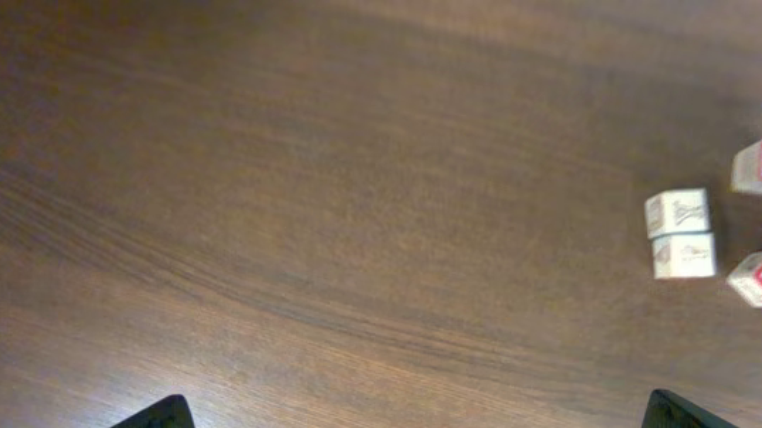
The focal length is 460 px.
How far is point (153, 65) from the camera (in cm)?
40.2
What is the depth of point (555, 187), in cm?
36.8
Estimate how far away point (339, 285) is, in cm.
37.0
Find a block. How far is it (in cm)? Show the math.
Location: (683, 250)
Edges: (683, 234), (684, 276)
Size in the image = √((684 − 683)² + (276 − 234)²) = 42 px
Actual size ≈ 3.0 cm
Depth = focal length × actual size / size in the image = 460 × 3.0 / 42 = 32.9 cm
